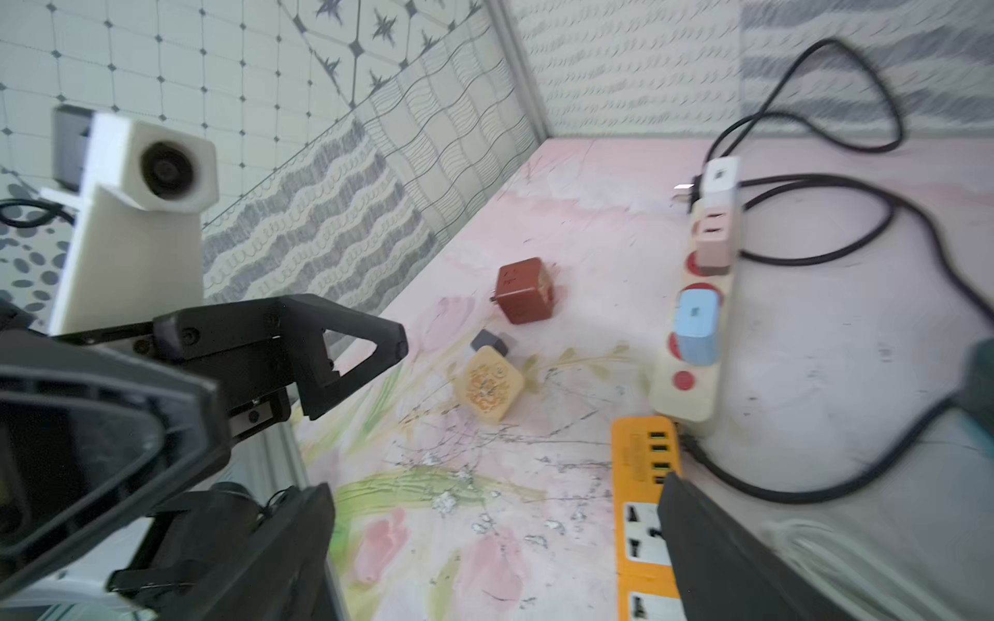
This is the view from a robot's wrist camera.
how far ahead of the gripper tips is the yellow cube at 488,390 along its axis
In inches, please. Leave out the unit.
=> 8.2
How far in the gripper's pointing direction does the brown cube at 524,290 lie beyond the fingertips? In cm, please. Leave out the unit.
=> 31.2
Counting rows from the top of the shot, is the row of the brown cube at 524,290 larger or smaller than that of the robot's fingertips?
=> smaller
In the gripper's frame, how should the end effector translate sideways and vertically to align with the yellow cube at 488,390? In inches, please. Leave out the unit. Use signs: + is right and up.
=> (-0.2, -5.3)
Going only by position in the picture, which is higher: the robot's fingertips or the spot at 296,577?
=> the robot's fingertips
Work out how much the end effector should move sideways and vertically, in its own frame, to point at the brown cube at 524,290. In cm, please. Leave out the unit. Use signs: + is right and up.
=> (+3.5, -8.1)
